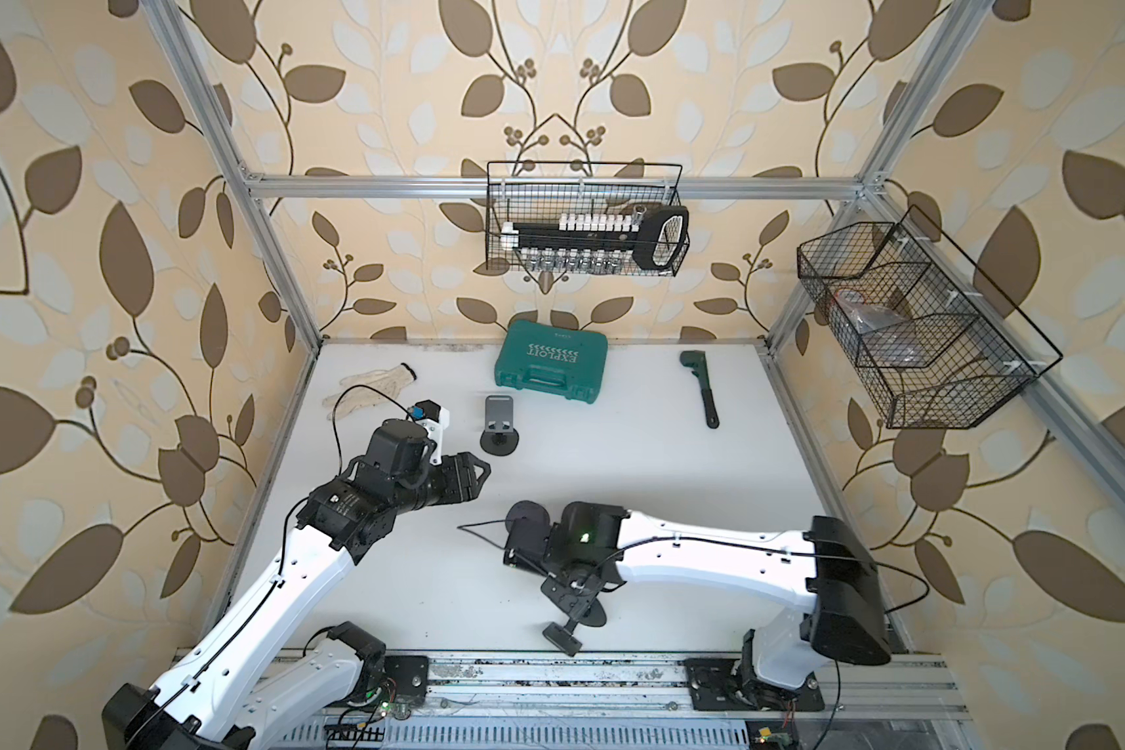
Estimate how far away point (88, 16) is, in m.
0.660
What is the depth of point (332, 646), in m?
0.642
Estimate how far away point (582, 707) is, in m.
0.741
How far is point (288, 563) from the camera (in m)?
0.474
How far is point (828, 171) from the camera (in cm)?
91.8
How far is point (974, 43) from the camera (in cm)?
73.3
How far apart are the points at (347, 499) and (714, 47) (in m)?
0.867
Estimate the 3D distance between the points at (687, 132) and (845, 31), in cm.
25.4
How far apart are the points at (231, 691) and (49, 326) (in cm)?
47.7
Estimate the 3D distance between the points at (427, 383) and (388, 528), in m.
0.619
